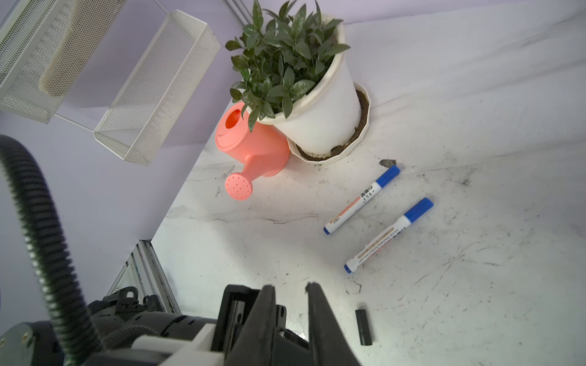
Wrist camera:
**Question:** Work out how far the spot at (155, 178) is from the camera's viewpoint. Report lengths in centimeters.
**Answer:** 61.2 cm from the camera.

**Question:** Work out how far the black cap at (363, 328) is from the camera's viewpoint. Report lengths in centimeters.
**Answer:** 24.9 cm from the camera.

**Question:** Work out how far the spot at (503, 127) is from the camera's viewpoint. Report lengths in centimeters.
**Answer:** 24.9 cm from the camera.

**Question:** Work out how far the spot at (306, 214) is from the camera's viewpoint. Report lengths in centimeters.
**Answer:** 35.6 cm from the camera.

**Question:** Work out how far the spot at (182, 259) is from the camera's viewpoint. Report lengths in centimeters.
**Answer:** 50.1 cm from the camera.

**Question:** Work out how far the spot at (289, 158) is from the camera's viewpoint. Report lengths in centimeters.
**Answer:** 42.3 cm from the camera.

